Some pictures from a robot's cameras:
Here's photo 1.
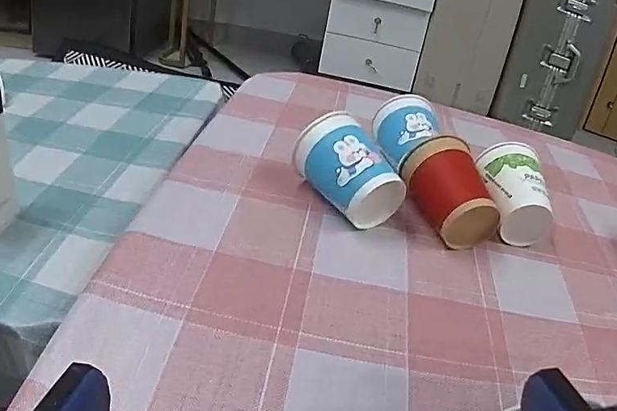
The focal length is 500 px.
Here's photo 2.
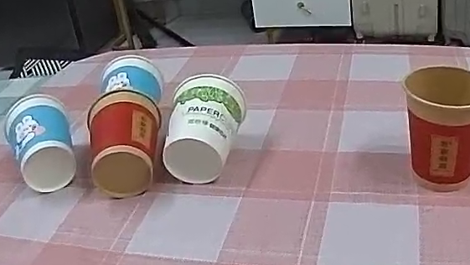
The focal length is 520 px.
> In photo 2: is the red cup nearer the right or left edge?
Left
